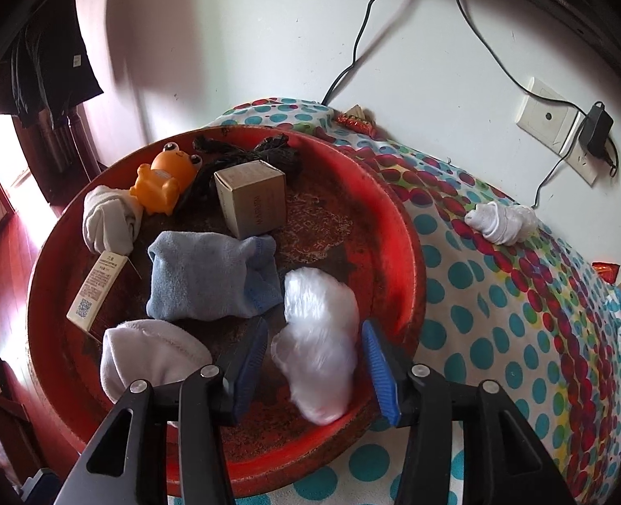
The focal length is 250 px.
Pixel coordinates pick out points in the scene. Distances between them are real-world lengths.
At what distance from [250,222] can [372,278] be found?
0.101 m

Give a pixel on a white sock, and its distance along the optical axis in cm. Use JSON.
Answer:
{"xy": [149, 362], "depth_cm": 9.0}

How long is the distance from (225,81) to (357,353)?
0.565 meters

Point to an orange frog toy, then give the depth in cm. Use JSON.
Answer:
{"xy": [165, 180], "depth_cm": 18.4}

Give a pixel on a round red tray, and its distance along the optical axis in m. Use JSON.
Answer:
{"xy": [400, 244], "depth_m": 0.173}

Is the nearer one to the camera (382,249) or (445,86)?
(382,249)

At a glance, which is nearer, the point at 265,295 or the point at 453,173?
the point at 265,295

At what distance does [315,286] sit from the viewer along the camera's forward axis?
131 millimetres

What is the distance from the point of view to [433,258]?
8.05 inches

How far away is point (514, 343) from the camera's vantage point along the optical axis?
0.154m

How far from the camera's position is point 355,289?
0.179 metres

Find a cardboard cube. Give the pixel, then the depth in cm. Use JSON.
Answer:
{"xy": [254, 196], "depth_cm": 17.1}

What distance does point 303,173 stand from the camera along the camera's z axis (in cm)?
26.0

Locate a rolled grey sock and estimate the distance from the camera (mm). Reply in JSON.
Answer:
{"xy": [109, 220], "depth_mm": 147}

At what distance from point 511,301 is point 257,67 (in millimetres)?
537

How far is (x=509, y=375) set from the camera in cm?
13.6

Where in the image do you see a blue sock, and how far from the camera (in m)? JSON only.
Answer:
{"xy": [206, 277], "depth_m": 0.133}

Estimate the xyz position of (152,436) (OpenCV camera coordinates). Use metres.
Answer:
(-0.047, 0.054, 0.048)

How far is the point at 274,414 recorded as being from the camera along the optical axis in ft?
0.393

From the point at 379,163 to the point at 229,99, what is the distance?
38.3 centimetres

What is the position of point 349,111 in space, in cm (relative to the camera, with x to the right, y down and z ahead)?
(6.3, -23.1, 35.8)

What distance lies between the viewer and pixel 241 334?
5.88 inches

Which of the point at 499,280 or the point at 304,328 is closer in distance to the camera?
the point at 304,328
